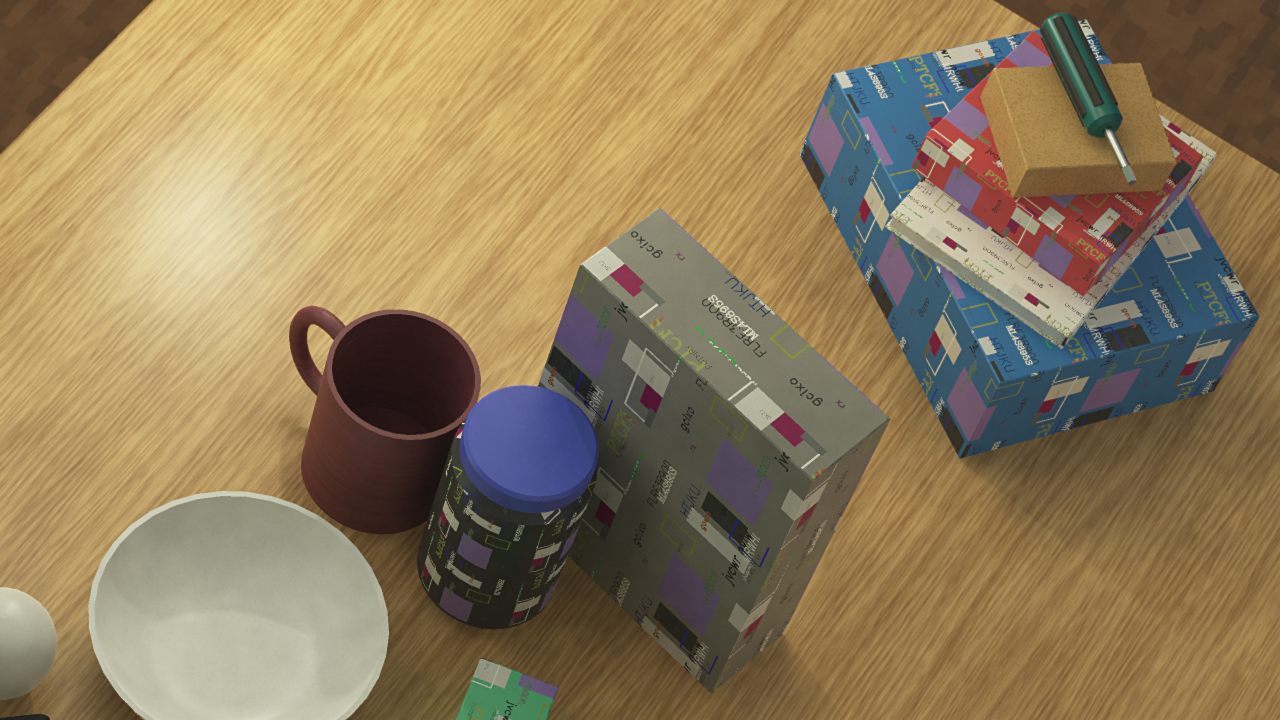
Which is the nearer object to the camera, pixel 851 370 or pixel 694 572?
pixel 694 572

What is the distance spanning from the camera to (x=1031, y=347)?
2022mm

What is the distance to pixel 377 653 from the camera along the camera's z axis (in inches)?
73.83

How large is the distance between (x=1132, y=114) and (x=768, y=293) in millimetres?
234

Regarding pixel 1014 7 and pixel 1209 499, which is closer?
pixel 1209 499

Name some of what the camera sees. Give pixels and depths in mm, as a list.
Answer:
- box [703, 446]: 1823 mm

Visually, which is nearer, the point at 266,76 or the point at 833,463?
the point at 833,463

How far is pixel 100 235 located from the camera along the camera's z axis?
2026 mm

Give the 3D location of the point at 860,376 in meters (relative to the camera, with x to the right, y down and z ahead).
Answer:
(0.126, 0.009, 2.085)

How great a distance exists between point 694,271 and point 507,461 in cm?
13.5

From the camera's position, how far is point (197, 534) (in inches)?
75.16

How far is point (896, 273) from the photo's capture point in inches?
82.15

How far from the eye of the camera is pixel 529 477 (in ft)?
6.030

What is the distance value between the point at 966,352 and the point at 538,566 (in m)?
0.297

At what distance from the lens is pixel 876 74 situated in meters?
2.109

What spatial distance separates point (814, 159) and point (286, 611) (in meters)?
0.449

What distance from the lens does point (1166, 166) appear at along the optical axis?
2.027 meters

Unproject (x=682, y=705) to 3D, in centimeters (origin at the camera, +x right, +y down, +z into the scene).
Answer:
(2.3, 18.4, 193.8)
